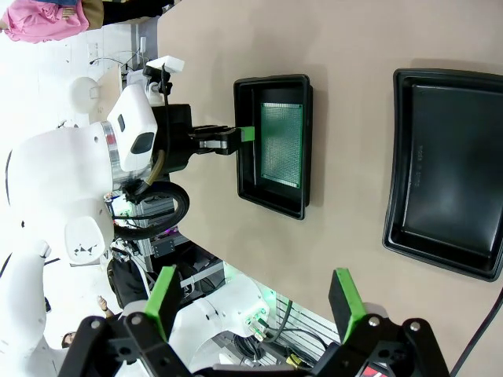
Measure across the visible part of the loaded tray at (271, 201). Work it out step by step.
Physical size ≈ 19.2 cm
Edge pixels: (273, 75), (273, 210)
Size in the image = 210 − 75 = 135 px
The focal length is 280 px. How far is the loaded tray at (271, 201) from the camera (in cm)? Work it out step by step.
Distance from the camera = focal length × physical size ÷ size in the image = 280 × 19.2 ÷ 135 = 39.8 cm
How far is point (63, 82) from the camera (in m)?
2.347
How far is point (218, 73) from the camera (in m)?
0.474
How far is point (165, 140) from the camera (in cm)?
30.1
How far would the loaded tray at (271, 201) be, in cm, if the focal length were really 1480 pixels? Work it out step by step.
Distance from the camera = focal length × physical size ÷ size in the image = 1480 × 19.2 ÷ 135 = 210.5 cm
